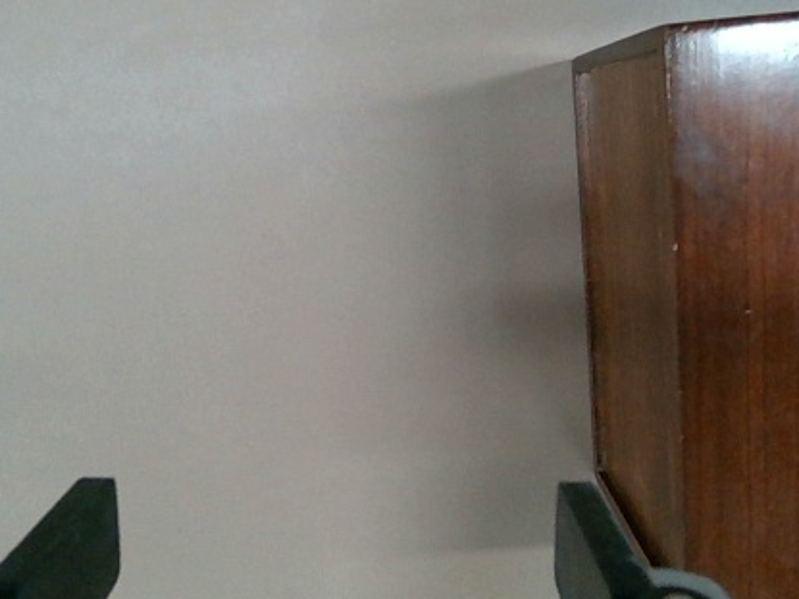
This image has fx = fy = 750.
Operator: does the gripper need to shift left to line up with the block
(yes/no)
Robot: no
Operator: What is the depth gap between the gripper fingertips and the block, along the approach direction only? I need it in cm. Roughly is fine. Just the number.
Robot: 22
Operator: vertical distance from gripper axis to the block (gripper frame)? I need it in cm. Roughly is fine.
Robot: up 8
